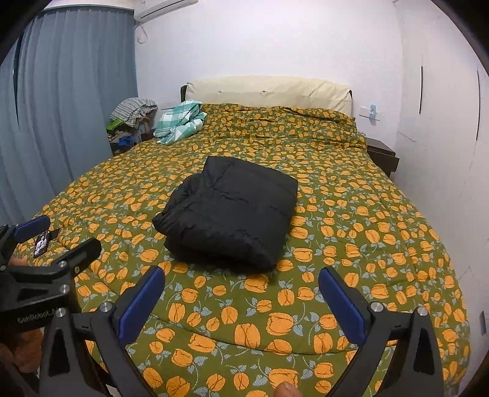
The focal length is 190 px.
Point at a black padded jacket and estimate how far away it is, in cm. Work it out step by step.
Position in the image: (229, 213)
Edges: (169, 198), (288, 232)
Size in pixels = sqrt((288 - 169)^2 + (232 - 198)^2) = 124 px
True size ≈ 29.1 cm
Depth = focal length * true size / size in pixels = 190 * 29.1 / 124 = 44.6 cm
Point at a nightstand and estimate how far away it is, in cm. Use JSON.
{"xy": [382, 154], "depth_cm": 116.5}
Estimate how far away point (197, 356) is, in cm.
22.2
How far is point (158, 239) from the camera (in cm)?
46.5
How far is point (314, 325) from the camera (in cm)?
25.6
